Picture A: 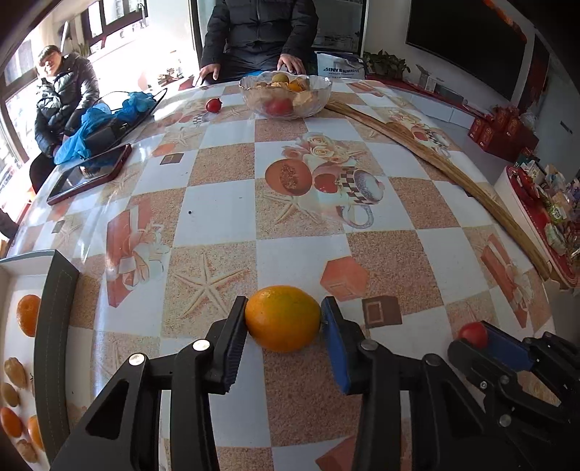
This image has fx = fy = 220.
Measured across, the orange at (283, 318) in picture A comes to 4 cm.
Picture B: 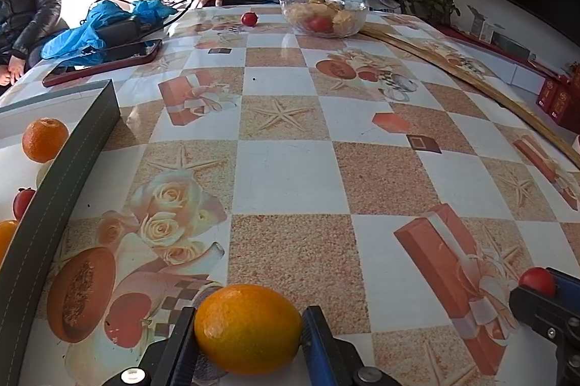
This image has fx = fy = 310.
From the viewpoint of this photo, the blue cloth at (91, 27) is 34 cm away.
